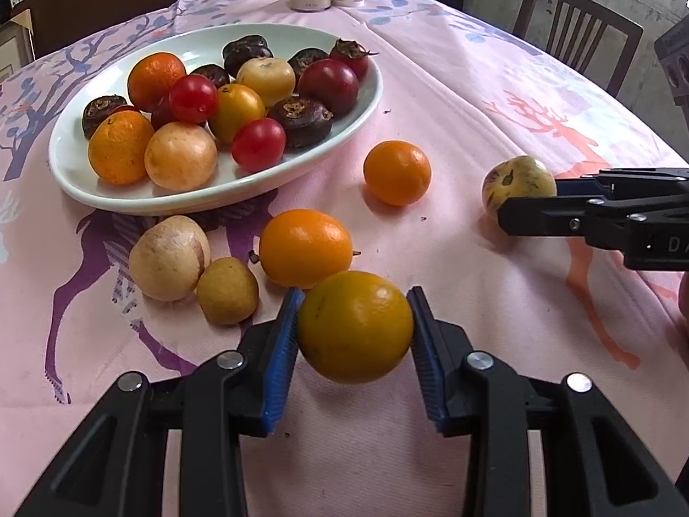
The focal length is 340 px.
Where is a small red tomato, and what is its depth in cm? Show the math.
Pixel: (259, 145)
Opposite edges: (233, 158), (284, 132)
Span in pixels = √((284 − 233)² + (158 − 132)²) = 57 px
Real span ≈ 3.2 cm
Depth = focal length × real span ÷ span in pixels = 340 × 3.2 ÷ 57 = 19.1 cm
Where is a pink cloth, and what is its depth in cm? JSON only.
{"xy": [479, 86], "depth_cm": 29.7}
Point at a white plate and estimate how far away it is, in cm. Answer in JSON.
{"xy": [198, 48], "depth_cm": 28.9}
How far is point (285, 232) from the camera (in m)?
0.137
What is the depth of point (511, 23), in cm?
131.7
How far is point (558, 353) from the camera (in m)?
0.129
